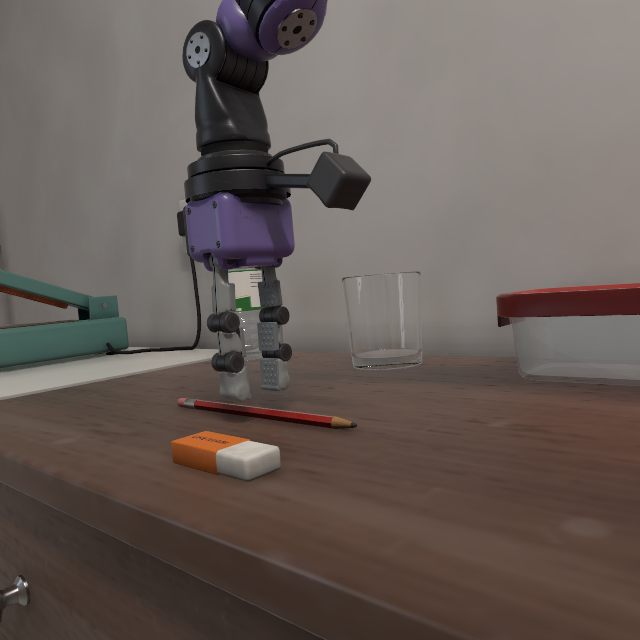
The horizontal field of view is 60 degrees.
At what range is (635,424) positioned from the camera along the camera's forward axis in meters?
0.29

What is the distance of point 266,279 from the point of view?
38.8cm

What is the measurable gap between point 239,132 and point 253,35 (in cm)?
5.7

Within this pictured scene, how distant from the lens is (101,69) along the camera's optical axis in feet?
3.43

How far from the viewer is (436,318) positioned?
62.4 cm

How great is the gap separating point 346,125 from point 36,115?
904 millimetres

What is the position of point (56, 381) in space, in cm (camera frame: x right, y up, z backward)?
(-30.8, -7.2, -65.2)

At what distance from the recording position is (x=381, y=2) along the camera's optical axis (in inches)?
24.79

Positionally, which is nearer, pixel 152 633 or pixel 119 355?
pixel 152 633

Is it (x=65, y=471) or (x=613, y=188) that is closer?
(x=65, y=471)

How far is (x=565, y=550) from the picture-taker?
170 mm

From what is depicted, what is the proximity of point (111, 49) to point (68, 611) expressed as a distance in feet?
3.22

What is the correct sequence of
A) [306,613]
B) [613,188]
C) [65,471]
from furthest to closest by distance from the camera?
[613,188], [65,471], [306,613]

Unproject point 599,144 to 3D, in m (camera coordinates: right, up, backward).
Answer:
(0.249, 0.156, -0.496)

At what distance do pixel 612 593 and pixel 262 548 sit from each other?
10.5 centimetres

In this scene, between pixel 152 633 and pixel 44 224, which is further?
pixel 44 224

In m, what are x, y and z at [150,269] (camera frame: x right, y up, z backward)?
(-0.304, 0.091, -1.002)

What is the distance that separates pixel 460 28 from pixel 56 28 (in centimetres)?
94.3

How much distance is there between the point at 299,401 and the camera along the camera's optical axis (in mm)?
424

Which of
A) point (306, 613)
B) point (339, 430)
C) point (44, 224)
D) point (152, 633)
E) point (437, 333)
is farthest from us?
point (44, 224)

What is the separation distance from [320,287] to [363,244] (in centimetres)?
9.0

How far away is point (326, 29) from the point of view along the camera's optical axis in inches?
26.97

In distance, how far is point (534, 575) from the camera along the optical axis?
6.22 inches
